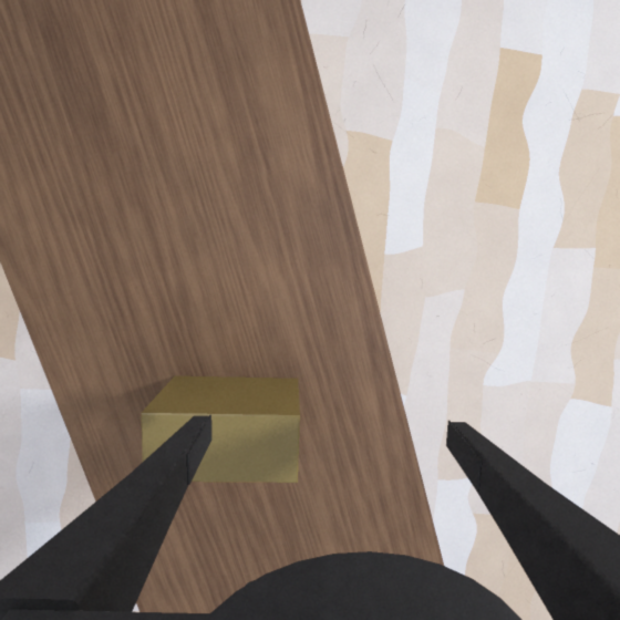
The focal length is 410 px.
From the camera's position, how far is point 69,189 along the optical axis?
0.860ft

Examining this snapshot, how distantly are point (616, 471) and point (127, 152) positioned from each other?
16.30 inches

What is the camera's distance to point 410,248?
27.8 centimetres

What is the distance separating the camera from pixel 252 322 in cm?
28.0

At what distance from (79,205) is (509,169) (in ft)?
0.927

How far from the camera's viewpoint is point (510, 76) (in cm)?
26.4

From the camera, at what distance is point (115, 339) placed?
0.911ft

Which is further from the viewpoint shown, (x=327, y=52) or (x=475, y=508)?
(x=475, y=508)

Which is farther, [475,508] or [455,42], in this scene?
[475,508]

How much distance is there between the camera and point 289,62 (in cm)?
25.7

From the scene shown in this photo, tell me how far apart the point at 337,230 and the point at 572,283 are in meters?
0.170

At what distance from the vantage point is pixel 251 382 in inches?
10.80

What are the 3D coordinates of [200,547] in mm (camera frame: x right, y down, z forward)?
(-81, 176, 304)

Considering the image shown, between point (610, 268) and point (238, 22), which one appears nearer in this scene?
point (238, 22)

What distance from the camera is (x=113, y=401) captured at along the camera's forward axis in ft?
0.932

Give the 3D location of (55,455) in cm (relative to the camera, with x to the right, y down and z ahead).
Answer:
(-17.9, 10.2, 28.9)

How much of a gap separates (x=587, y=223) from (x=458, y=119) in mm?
114
